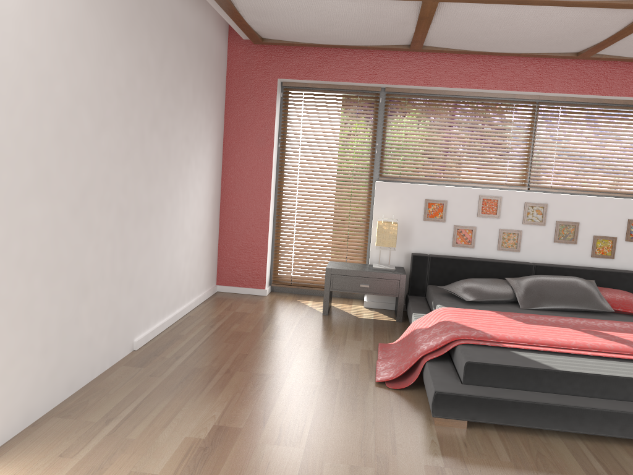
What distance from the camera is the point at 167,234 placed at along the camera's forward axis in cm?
404

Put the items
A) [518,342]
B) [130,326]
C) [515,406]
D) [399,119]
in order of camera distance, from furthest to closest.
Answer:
[399,119] → [130,326] → [518,342] → [515,406]

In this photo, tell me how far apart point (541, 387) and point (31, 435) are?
2.48m

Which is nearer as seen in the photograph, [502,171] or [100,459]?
[100,459]

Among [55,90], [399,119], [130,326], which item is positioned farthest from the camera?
[399,119]

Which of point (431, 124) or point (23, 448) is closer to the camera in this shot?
point (23, 448)

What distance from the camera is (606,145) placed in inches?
202

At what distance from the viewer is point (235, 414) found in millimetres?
2782

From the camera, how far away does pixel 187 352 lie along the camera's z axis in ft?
12.0

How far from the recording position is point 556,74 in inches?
194

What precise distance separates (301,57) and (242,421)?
358cm

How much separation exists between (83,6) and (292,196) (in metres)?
3.04

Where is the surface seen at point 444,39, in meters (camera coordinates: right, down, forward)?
(1.02, -1.57, 4.36)

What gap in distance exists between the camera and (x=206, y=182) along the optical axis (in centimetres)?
490

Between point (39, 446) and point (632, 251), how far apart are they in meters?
4.85

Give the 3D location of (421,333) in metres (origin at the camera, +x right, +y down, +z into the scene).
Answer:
(0.69, 0.63, 3.59)

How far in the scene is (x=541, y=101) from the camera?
5.17 m

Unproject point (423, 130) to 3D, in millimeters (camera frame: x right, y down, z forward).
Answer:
(1026, -1026, 5277)

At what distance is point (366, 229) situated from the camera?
5.43m

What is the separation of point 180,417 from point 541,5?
3178mm

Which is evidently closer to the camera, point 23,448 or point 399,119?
point 23,448

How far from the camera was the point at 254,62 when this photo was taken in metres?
5.20

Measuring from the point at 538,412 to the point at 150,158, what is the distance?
9.06 feet
